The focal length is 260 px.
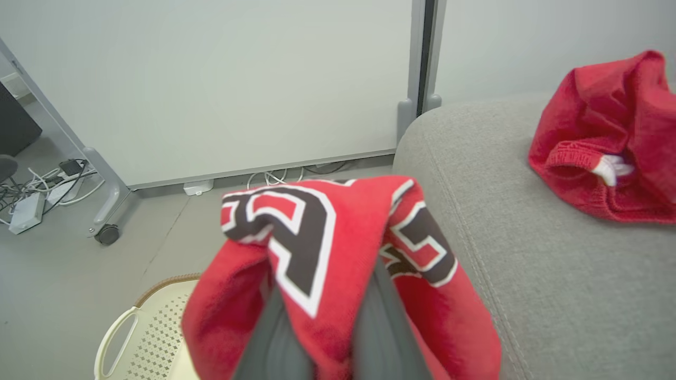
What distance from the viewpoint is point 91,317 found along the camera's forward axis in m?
0.61

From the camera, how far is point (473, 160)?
31.6cm

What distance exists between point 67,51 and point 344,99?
2.245 ft

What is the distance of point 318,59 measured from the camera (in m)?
0.63

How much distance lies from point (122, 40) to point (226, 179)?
49.5 centimetres

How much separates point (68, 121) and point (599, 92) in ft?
3.63

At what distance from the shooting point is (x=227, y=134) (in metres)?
0.76

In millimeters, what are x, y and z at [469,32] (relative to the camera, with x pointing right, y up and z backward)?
(321, 374, -603)

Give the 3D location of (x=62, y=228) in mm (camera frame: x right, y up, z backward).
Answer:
(-975, -141, -875)

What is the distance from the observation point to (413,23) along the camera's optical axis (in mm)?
587

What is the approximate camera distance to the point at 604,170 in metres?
0.20

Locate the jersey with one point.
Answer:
(338,231)

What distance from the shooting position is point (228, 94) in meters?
0.68

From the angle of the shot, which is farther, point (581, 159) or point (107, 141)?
point (107, 141)

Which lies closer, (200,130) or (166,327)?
(166,327)

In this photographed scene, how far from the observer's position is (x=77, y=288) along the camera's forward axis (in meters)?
0.68

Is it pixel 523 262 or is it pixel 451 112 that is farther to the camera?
pixel 451 112

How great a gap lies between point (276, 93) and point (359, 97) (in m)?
0.22
